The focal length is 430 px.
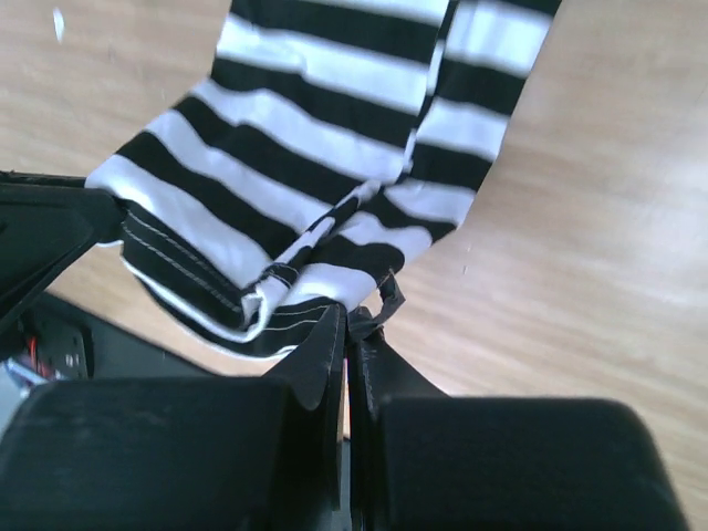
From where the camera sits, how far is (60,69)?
0.290 metres

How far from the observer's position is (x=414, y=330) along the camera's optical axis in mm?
248

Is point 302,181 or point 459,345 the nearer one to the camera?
point 302,181

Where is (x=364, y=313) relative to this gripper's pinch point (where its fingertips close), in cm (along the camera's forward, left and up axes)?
(-1.5, -0.6, 0.3)

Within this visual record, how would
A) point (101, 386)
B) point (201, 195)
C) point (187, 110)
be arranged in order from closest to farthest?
point (101, 386) → point (201, 195) → point (187, 110)

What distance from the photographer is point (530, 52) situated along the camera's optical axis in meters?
0.177

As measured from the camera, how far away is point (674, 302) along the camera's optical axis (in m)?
0.188

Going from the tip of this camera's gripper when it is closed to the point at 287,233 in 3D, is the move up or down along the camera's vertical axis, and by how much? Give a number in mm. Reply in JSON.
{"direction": "up", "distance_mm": 31}

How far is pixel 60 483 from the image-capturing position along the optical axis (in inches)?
1.17

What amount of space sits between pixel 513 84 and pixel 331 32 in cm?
8.8

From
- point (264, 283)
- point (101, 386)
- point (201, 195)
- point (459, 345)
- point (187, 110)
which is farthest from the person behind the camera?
point (459, 345)

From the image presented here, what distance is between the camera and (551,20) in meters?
0.171

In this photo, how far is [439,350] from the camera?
0.808ft

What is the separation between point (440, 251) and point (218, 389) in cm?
19.9

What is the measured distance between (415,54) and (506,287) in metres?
0.118

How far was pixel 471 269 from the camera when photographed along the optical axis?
0.222 meters

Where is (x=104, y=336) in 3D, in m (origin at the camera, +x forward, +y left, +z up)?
(0.377, 0.220, -0.063)

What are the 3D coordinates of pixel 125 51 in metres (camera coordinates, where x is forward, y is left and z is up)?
(0.263, 0.141, 0.131)

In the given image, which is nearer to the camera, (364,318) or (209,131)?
(364,318)

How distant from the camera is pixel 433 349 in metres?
0.248

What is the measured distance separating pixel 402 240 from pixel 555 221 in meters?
0.076

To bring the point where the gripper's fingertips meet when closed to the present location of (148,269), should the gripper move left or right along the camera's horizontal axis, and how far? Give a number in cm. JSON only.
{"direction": "left", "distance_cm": 7.4}

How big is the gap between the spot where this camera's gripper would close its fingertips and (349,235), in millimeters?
38

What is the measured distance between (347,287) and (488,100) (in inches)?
4.25

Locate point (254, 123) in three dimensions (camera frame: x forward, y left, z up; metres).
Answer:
(0.212, 0.049, 0.070)

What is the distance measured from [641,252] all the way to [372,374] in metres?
0.160

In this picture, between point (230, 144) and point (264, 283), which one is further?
point (230, 144)
